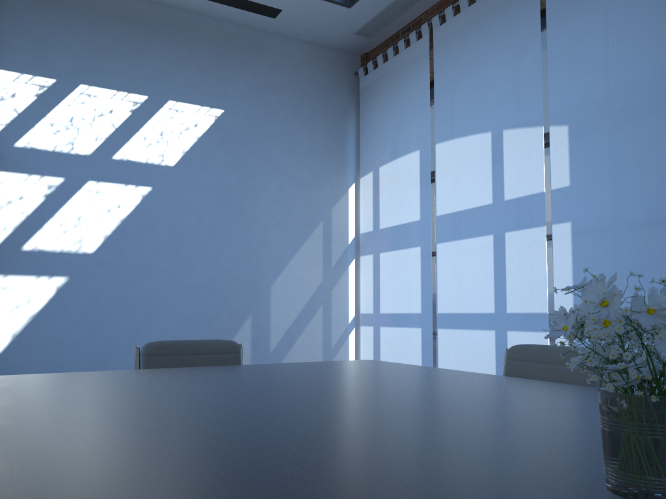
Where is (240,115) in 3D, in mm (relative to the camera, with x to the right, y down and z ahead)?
(-926, -1577, 5801)

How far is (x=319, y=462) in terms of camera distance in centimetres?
94

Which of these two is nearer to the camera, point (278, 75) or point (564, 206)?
point (564, 206)

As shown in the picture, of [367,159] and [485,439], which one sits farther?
[367,159]

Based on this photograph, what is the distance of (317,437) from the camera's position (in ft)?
3.73

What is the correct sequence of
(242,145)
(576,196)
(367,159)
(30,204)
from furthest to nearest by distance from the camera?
(367,159) → (242,145) → (30,204) → (576,196)

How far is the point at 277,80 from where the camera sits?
19.8 feet

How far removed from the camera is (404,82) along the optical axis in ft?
18.6

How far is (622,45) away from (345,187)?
10.6ft

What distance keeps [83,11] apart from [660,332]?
5.68 metres

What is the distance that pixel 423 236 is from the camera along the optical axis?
5.33 metres

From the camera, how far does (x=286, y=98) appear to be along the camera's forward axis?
6.07m

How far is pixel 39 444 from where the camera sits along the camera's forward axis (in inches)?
42.2

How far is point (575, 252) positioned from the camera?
12.8 feet

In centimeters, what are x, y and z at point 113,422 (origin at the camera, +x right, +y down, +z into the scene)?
(-49, 34, 129)

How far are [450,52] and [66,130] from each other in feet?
11.2

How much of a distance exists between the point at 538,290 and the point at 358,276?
2.53 m

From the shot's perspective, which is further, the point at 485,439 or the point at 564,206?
the point at 564,206

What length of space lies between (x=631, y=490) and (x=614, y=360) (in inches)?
7.0

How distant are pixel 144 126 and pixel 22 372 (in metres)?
2.39

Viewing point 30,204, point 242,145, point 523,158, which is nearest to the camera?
point 523,158

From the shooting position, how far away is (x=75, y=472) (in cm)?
89

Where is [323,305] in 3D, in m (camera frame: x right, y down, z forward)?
(-0.10, 0.35, 6.13)
